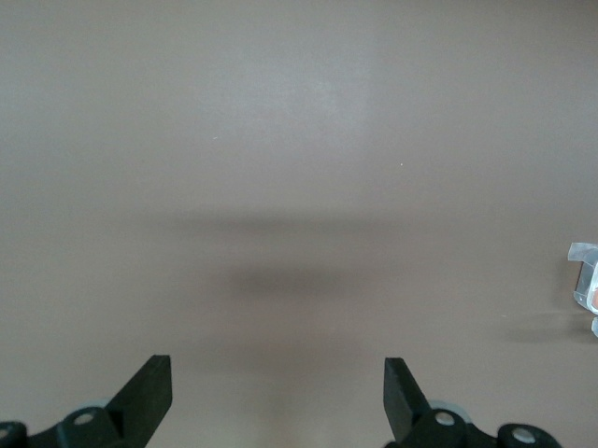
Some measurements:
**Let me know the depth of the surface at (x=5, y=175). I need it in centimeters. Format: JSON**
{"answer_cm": 52.7}

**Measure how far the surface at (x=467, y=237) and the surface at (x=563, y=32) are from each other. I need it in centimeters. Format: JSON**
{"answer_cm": 31.5}

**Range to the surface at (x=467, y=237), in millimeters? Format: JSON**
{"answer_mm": 565}

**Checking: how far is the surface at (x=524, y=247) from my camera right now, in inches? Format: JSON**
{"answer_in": 22.5}

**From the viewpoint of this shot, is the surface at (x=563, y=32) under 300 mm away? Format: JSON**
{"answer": false}

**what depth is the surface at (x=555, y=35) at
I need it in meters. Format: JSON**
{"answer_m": 0.506}

